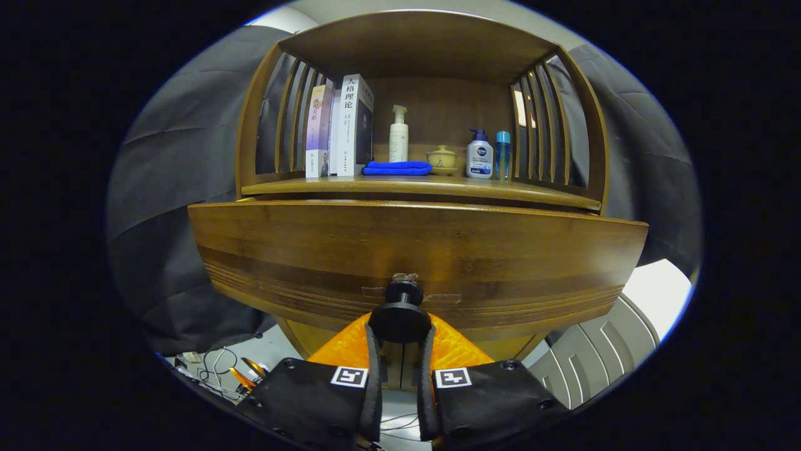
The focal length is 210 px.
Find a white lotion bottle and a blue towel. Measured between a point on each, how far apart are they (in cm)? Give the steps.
White lotion bottle: at (398, 129), depth: about 40.8 cm
Blue towel: at (404, 168), depth: about 38.9 cm
Offset in the image plane: about 12.2 cm
Depth offset = 40.8 - 38.9 = 1.9 cm
Straight-line distance = sqrt(offset in the image plane^2 + depth offset^2) = sqrt(12.2^2 + 1.9^2) = 12.3 cm
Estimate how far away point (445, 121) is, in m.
0.477
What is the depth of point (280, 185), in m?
0.233
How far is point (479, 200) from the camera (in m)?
0.211
